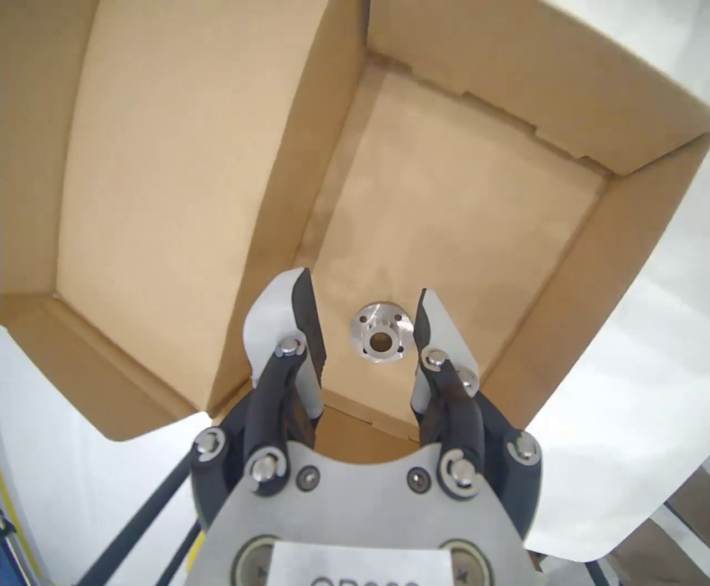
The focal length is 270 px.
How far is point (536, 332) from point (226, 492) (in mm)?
223

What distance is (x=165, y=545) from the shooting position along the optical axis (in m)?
1.271

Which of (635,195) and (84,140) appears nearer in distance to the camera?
(635,195)

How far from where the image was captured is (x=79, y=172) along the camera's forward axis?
19.4 centimetres

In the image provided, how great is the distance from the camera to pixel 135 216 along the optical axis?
18.3 centimetres

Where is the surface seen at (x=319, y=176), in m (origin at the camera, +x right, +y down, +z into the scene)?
(-0.021, -0.088, 0.196)

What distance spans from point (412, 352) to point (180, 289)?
0.191 m

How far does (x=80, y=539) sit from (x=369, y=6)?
103.39 inches

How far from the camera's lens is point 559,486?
266 mm

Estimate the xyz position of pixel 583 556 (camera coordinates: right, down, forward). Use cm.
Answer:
(29.8, 33.1, 29.0)

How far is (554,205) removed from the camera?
0.195 metres

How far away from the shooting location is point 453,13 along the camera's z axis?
14.3cm

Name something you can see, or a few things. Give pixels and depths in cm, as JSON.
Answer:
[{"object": "open brown cardboard box", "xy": [554, 310], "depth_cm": 19.1}, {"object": "round silver metal flange", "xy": [379, 339], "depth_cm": 22.9}]

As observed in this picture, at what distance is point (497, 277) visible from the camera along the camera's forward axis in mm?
214

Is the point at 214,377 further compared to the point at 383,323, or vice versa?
the point at 383,323

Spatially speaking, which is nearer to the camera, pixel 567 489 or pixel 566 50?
pixel 566 50

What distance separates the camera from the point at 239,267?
16.4 centimetres

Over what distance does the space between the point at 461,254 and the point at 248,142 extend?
0.555 feet
